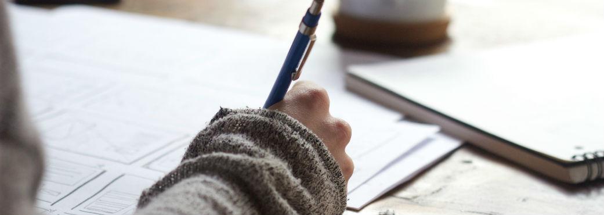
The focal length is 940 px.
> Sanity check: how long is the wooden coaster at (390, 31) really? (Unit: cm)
10.0
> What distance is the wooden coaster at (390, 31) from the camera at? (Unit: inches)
33.0
